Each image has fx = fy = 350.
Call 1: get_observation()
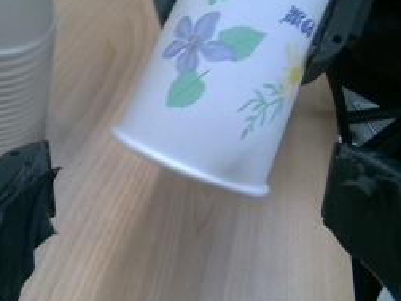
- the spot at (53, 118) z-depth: 24.8 cm
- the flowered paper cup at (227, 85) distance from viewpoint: 11.6 cm
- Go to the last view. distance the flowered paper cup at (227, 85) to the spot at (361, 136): 159.6 cm
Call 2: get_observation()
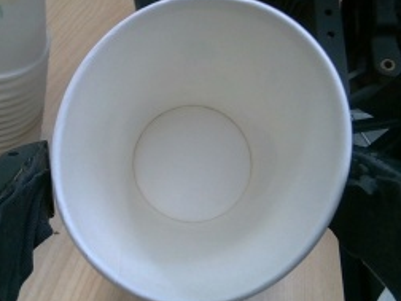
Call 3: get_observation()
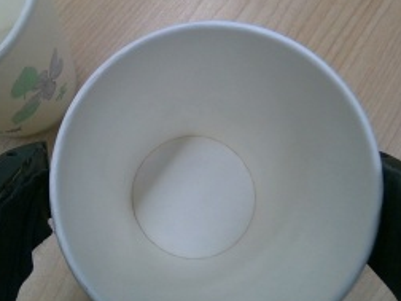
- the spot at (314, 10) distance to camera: 17.8 cm
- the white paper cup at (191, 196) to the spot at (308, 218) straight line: 6.6 cm
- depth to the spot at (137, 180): 15.1 cm
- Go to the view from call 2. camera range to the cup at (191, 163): 12.8 cm
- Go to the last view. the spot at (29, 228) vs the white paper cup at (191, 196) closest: The spot at (29, 228)
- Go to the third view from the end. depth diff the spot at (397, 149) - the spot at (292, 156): 14.4 cm
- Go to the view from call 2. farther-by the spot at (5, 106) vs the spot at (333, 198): 8.8 cm
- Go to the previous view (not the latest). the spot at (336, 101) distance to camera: 8.0 cm
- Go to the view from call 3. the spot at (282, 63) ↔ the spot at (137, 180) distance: 8.8 cm
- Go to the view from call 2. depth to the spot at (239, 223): 11.6 cm
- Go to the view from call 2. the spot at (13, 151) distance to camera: 8.5 cm
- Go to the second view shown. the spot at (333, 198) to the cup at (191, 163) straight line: 6.1 cm
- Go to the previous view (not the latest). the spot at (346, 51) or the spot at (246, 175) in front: The spot at (246, 175)
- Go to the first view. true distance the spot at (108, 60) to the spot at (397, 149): 37.9 cm
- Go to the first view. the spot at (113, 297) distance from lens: 19.3 cm
